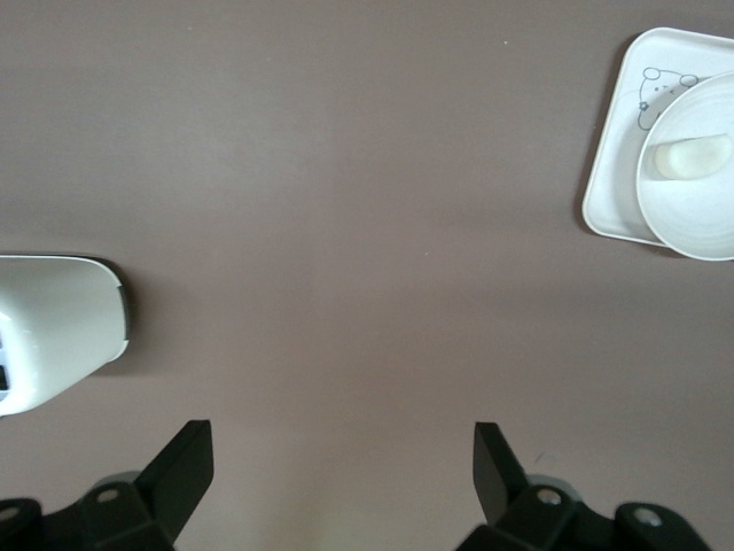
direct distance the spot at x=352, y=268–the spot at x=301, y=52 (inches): 9.7
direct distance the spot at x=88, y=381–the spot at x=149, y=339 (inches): 4.3
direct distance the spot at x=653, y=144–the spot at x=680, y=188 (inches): 2.4
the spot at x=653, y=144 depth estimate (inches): 19.2
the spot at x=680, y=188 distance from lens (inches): 19.7
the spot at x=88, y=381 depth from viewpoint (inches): 23.0
